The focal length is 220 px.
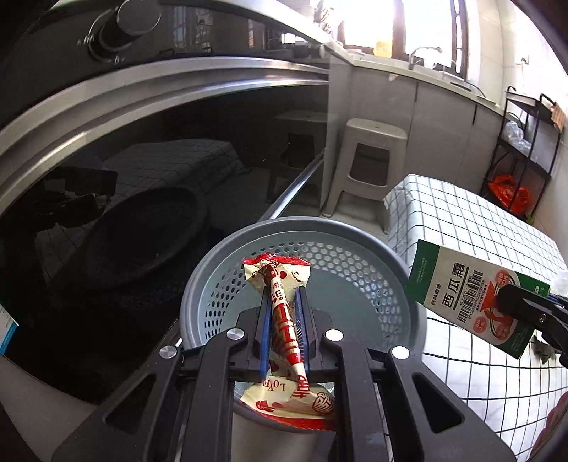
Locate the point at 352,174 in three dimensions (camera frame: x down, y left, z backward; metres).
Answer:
(-0.284, -0.303, -0.916)

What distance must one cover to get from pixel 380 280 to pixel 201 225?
0.863 feet

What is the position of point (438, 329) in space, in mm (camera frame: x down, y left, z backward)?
(108, -181, -192)

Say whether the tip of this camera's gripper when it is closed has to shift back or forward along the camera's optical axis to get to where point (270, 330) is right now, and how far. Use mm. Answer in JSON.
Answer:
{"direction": "back", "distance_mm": 39}

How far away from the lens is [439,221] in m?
0.35

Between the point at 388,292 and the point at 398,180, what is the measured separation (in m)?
0.75

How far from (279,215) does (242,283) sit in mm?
233

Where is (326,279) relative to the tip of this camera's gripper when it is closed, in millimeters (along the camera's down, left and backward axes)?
(33, -69, -221)

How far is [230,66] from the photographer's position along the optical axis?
0.20 m

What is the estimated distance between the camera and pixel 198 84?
184 millimetres

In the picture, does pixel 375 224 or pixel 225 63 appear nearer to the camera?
pixel 225 63

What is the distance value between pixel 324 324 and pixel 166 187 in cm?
42.5

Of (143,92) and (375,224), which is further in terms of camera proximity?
(375,224)

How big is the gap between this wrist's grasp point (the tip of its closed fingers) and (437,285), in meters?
0.12

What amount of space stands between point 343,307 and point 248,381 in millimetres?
309

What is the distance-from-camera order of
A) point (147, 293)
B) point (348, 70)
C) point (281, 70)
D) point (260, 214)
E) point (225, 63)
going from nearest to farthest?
point (225, 63) < point (147, 293) < point (281, 70) < point (260, 214) < point (348, 70)

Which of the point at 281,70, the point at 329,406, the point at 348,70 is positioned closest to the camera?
the point at 329,406

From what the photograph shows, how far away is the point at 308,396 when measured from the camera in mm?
65

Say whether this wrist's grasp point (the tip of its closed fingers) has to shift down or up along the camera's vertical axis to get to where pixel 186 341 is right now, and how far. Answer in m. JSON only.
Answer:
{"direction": "down", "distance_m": 0.060}

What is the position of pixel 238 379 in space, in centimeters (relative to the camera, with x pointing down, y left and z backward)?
(5.2, 1.7, -6.6)

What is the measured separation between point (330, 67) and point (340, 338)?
2.524 feet

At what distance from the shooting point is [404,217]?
40.2cm

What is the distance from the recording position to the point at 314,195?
2.565 feet

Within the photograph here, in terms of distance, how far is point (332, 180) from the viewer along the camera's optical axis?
0.99 m

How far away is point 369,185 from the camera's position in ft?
2.96

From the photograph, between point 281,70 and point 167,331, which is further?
point 281,70

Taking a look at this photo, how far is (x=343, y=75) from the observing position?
714 mm
